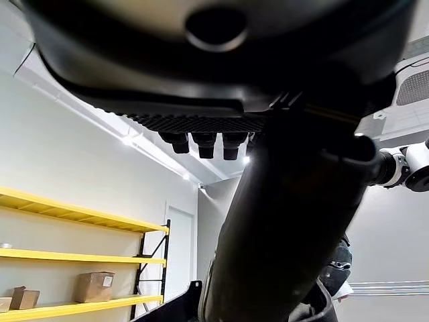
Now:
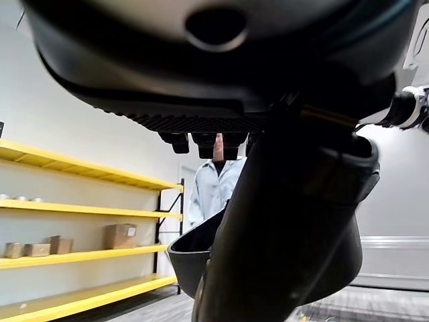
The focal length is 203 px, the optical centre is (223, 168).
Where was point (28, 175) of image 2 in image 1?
[0, 217]
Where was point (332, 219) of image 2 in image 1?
on the gripper
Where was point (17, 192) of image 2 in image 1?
out of view
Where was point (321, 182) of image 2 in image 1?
on the gripper
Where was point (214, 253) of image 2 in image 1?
on the gripper
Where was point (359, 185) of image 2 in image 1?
on the gripper
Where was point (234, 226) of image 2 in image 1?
on the gripper
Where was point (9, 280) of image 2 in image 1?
out of view
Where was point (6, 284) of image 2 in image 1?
out of view
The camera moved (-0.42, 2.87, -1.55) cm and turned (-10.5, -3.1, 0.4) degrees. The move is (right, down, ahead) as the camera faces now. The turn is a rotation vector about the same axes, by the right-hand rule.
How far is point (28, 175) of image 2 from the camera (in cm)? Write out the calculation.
In image 1: (0, 217)
Lens distortion: small
Without the rotation = (0, 217) rotated by (10.5, 3.1, -0.4) degrees = (28, 179)
Disparity in y = 179 - 175 = 4 px, too small to triangulate
Depth ~ 138.9 cm
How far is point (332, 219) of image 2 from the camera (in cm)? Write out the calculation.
In image 1: it moves with the camera, so can't triangulate
Depth ~ 7.1 cm
